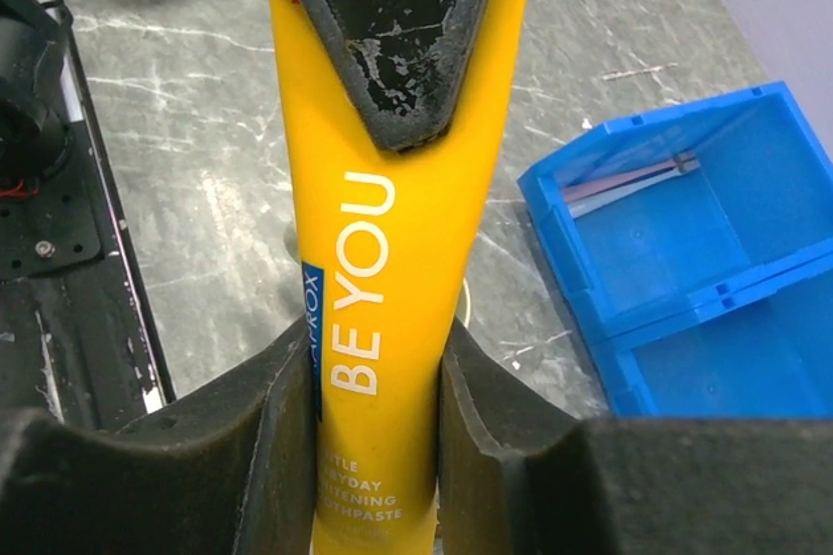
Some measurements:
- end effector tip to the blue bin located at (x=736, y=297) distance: 36.4 centimeters
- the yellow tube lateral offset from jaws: 0.4 centimeters right
